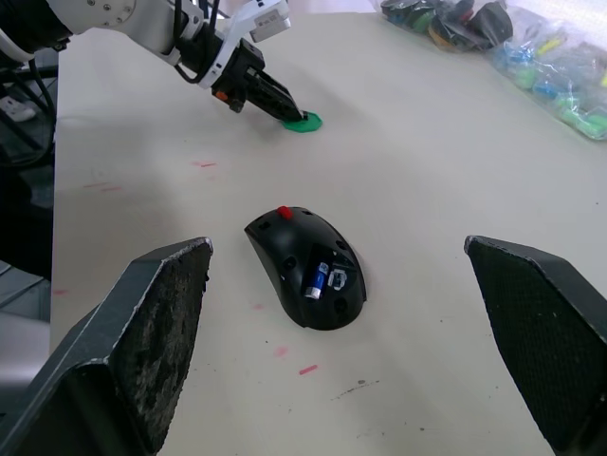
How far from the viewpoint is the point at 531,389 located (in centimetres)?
7.4

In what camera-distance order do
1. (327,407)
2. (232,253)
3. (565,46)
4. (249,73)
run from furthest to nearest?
(565,46), (249,73), (232,253), (327,407)

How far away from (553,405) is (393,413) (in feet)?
0.476

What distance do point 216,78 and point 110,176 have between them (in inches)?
5.32

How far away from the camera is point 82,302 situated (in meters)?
0.240

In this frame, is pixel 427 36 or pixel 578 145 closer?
pixel 578 145

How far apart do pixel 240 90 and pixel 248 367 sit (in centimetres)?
26.9

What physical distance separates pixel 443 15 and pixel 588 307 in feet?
2.405

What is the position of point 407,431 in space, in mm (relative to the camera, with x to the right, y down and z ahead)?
(54, 107, 189)

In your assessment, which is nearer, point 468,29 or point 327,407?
point 327,407

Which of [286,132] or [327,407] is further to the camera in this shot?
[286,132]

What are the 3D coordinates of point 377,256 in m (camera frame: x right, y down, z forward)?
(0.058, 0.024, 0.283)

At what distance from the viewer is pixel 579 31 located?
1.795 feet

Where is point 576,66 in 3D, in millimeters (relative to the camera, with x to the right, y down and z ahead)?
(365, -212, 482)

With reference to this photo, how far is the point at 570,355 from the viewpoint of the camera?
0.064 metres

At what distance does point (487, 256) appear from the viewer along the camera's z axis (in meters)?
0.092

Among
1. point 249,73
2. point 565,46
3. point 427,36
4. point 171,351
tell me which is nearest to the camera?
point 171,351

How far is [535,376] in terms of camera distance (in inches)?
2.87

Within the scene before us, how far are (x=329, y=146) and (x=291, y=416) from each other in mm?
277

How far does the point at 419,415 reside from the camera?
195 millimetres

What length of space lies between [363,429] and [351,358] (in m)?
0.040

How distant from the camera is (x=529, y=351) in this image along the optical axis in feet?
0.245

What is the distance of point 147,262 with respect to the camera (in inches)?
2.87
